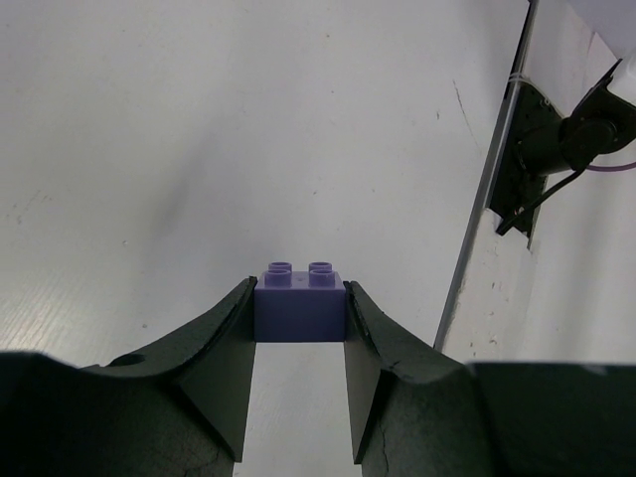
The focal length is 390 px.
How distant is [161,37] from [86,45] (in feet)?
0.18

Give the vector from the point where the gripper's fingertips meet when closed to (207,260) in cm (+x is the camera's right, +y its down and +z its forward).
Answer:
(-8.3, -0.2, 16.5)

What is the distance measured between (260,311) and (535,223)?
51.1 cm

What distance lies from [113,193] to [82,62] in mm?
99

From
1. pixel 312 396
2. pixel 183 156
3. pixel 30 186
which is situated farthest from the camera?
pixel 312 396

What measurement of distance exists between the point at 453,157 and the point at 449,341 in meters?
0.21

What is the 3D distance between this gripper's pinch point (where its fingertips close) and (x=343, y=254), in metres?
0.23

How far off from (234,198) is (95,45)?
15.2cm

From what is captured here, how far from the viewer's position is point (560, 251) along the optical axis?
557 millimetres

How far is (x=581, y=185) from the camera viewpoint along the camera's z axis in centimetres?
59.4

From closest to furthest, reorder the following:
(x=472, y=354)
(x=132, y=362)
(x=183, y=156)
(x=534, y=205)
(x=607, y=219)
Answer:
(x=132, y=362)
(x=183, y=156)
(x=472, y=354)
(x=534, y=205)
(x=607, y=219)

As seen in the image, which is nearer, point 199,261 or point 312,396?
point 199,261

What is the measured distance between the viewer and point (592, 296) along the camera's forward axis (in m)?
0.59

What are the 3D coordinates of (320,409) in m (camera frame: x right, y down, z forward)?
(0.003, 0.153, 0.352)

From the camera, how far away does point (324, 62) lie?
38.3 cm

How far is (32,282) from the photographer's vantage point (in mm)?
258

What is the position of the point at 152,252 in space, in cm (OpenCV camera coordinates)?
(-12.5, 0.9, 29.5)

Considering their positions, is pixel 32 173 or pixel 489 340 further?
pixel 489 340

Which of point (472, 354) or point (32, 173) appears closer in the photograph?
point (32, 173)

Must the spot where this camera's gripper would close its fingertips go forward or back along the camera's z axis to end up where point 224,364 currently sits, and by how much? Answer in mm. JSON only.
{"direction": "back", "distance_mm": 61}

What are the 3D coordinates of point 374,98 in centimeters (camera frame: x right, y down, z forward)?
(6.1, -15.0, 40.9)

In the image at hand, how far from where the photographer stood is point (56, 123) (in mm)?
272

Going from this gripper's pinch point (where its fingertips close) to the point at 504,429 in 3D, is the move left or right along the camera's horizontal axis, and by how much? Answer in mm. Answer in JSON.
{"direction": "right", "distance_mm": 22}

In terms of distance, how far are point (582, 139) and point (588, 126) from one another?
1.6cm

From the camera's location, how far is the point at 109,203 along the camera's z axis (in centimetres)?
28.4

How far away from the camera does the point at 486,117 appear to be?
19.44 inches

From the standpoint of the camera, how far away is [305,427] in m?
0.34
